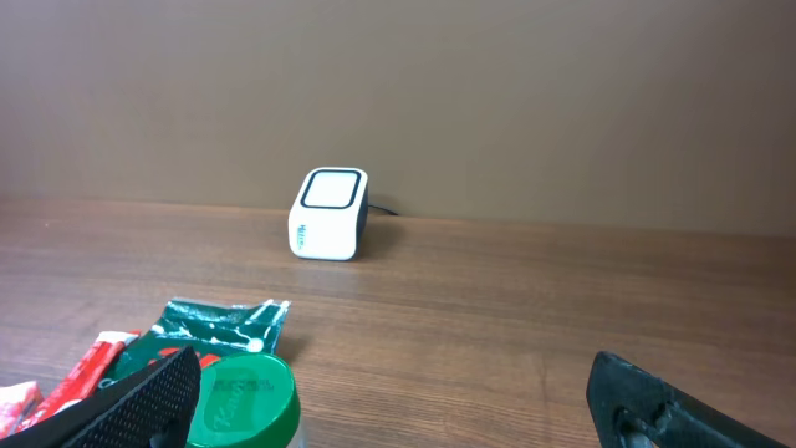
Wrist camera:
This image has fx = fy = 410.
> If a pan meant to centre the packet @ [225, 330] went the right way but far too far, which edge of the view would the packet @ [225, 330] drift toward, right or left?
Right.
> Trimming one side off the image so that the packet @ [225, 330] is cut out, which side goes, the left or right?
Left.
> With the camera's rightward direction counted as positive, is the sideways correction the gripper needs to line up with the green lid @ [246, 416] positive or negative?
Negative.
